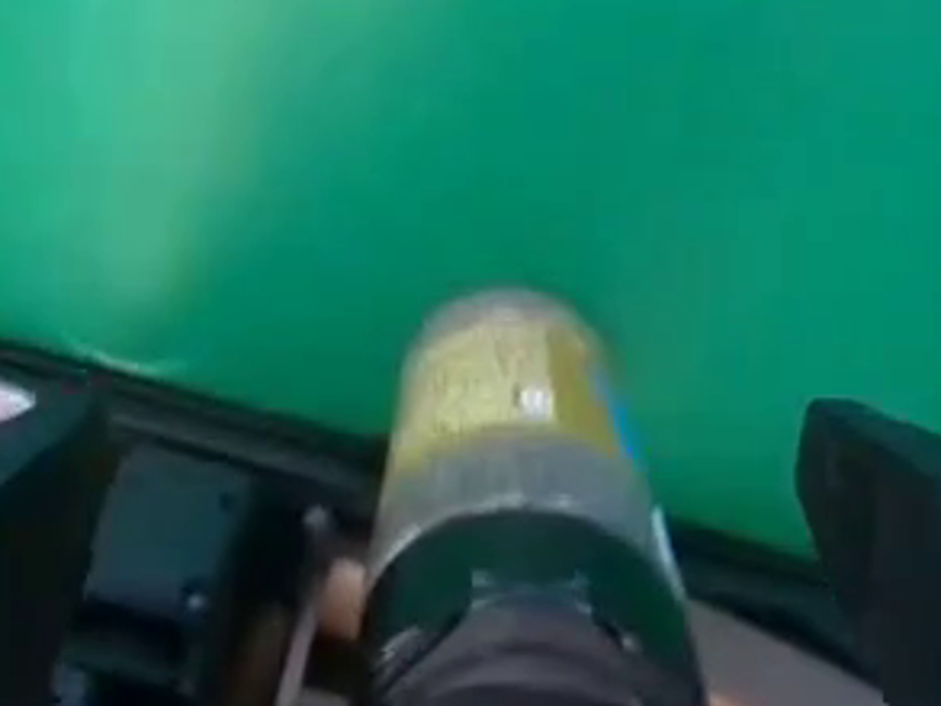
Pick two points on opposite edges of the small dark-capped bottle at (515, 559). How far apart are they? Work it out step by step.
Physical size ~ 4.0 cm
Endpoints: (370, 559), (672, 559)
Apparent size = 672 - 370 = 302 px
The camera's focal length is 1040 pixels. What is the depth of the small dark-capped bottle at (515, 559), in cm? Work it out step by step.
Depth = focal length * physical size / apparent size = 1040 * 4.0 / 302 = 13.8 cm
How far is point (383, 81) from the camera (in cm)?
20.9
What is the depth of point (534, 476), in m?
0.145
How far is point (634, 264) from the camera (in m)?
0.215
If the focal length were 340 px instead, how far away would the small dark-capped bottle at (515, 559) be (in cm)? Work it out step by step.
Depth = focal length * physical size / apparent size = 340 * 4.0 / 302 = 4.5 cm
